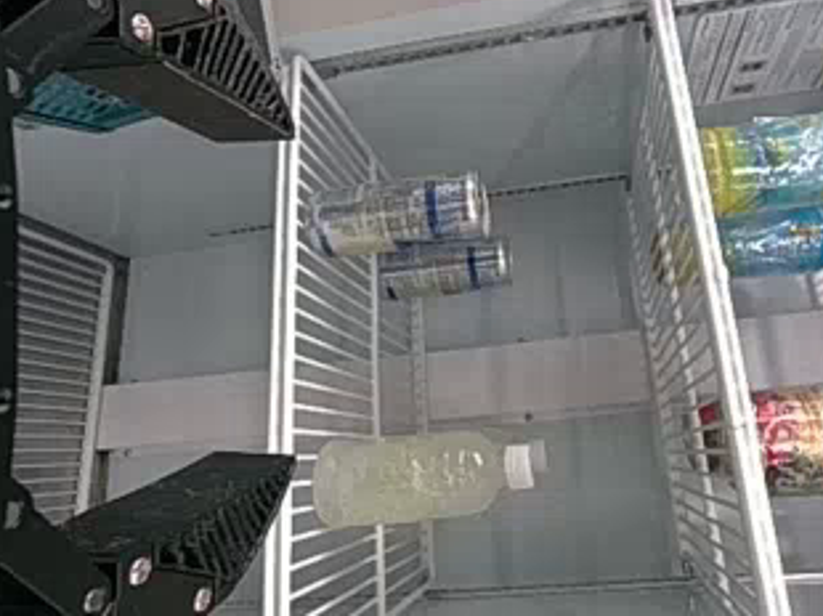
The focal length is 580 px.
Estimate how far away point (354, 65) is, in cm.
48.0
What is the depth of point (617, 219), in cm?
74.0
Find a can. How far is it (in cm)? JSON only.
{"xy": [434, 269], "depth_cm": 56.7}
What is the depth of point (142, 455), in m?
0.768
